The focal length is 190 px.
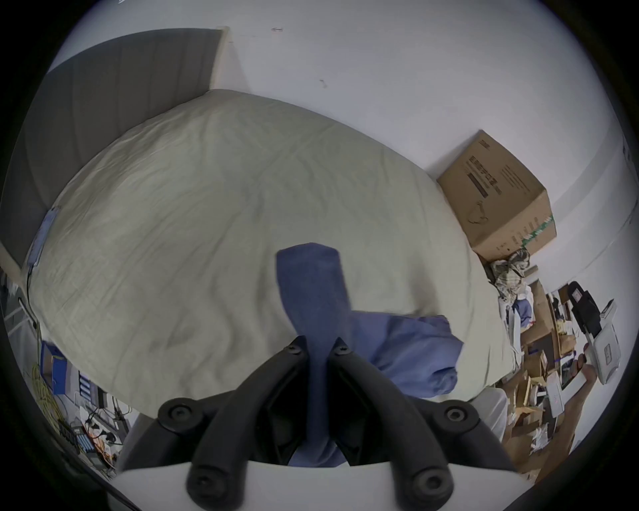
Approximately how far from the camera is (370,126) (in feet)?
2.84

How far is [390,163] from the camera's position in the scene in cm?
76.0

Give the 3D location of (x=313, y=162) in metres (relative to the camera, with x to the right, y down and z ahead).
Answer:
(-0.019, -0.264, 0.491)

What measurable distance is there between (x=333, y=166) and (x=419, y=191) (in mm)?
446

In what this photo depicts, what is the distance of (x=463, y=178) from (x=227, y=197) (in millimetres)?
1196

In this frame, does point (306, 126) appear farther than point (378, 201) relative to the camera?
Yes

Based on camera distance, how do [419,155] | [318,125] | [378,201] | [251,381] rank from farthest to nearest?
[419,155], [318,125], [378,201], [251,381]

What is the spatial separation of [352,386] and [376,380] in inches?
0.40

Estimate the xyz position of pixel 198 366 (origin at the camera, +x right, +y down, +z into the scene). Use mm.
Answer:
(-148, 134, 173)

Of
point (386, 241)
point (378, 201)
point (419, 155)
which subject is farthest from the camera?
point (419, 155)

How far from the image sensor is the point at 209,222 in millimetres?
278

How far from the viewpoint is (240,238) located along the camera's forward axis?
0.945ft

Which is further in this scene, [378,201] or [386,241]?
[378,201]

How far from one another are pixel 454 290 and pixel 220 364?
23.61 inches

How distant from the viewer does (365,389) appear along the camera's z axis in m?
0.06

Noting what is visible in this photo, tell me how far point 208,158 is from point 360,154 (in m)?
0.55

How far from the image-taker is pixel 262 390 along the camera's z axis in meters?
0.06

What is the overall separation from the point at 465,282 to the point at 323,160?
2.046 ft

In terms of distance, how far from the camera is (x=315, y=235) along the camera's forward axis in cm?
35.4

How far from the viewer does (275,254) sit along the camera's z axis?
0.980 ft

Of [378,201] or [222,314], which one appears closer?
[222,314]

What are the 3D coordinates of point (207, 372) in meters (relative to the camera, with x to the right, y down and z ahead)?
(-0.137, 0.142, 0.174)

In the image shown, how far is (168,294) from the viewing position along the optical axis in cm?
19.8
